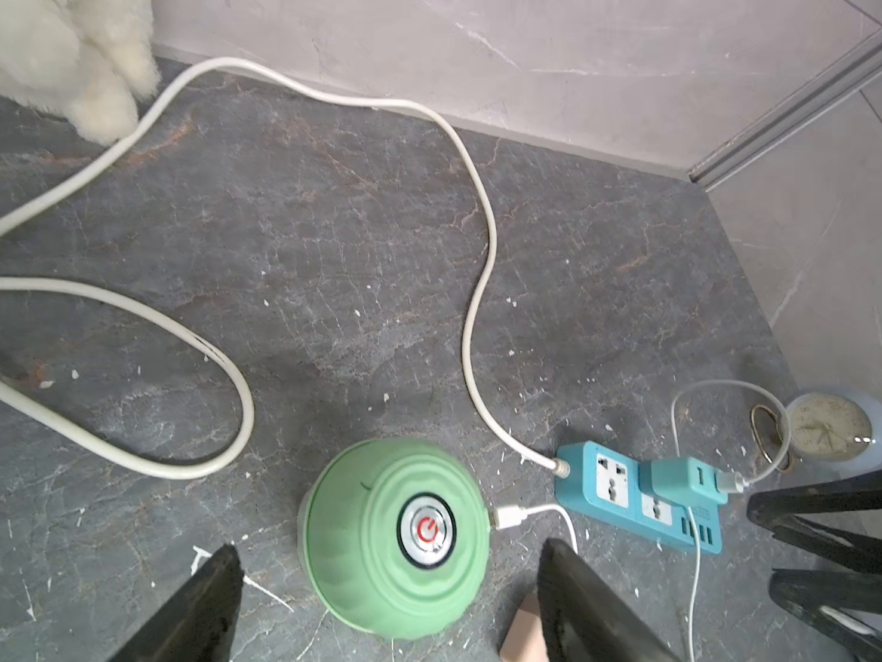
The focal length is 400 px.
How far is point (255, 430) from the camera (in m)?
0.273
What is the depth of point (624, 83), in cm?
51.0
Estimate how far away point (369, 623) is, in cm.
16.9
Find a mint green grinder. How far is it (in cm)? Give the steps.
Position in the image: (390, 516)
Endpoints: (300, 538), (488, 538)
Apparent size = 488 − 300 = 188 px
Real size ≈ 9.0 cm
Distance = focal length × real size ÷ apparent size = 400 × 9.0 ÷ 188 = 19.1 cm
